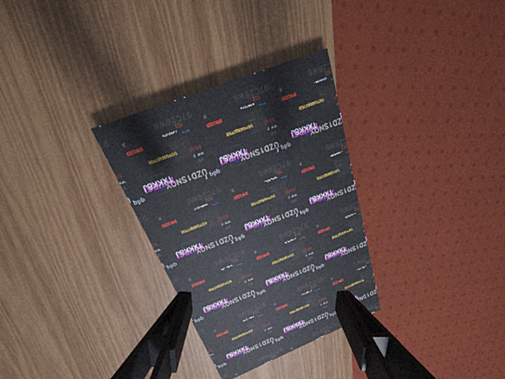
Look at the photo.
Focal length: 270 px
Q: side-to-side offset of pixel (111,2) from fingertips
Answer in centimetres. Round it.
A: left by 9
Q: The book: still ahead of the fingertips after they advance 5cm in the direction they face?
A: yes
Q: I need the distance from the fingertips to pixel (422,231). Answer in centimetres. Round it.
A: 20
Q: Is the gripper lined up with the book to within 1cm?
A: no
Q: In the wrist camera's image, what's the vertical gap between pixel (111,2) and the gripper's pointing direction in centimetres? Round it.
A: up by 15
Q: Side offset from my fingertips to pixel (332,273) in centimetres? Round it.
A: right by 6
Q: if the hand moves 20cm straight ahead, does it still fall short of pixel (332,273)
A: no
